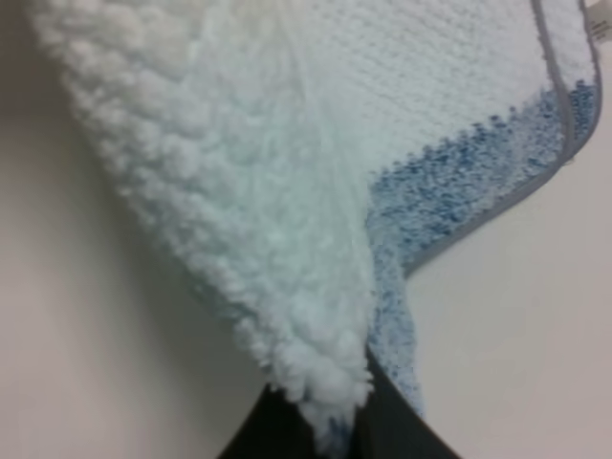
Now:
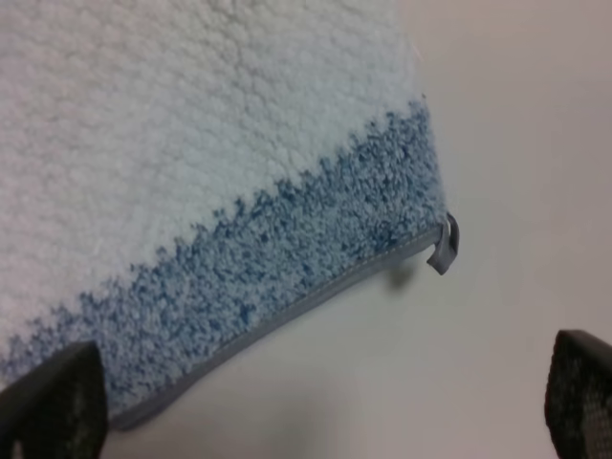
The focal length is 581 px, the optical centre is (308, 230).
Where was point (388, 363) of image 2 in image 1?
[569, 289]
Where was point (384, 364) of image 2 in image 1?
[566, 289]
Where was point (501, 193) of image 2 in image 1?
out of view
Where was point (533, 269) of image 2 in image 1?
out of view
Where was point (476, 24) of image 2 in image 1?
out of view
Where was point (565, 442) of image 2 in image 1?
on the gripper
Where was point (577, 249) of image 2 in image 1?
out of view
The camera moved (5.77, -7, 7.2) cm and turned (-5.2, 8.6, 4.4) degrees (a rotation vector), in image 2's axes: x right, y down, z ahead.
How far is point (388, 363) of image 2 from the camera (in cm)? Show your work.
In image 1: (569, 289)
Lens distortion: small
With the camera's turn undone = (569, 289) rotated by (5.2, -8.6, -4.4) degrees = (471, 219)
Disparity in y = 219 - 363 = -144 px
Pixels from centre = 219 - 230 = -11 px
Depth = (focal length · move down - pixels from centre · move ahead) / disparity = (581 · (-7) - (-11) · 7.2) / (-144) = (-4067 - (-79.2)) / (-144) = -3987.8 / (-144) = 27.7 cm
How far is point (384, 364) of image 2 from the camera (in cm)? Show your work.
In image 1: (566, 289)
Lens distortion: small
With the camera's turn undone = (566, 289) rotated by (5.2, -8.6, -4.4) degrees = (468, 219)
Disparity in y = 219 - 364 = -145 px
Pixels from centre = 219 - 230 = -11 px
Depth = (focal length · move down - pixels from centre · move ahead) / disparity = (581 · (-7) - (-11) · 7.2) / (-145) = (-4067 - (-79.2)) / (-145) = -3987.8 / (-145) = 27.5 cm
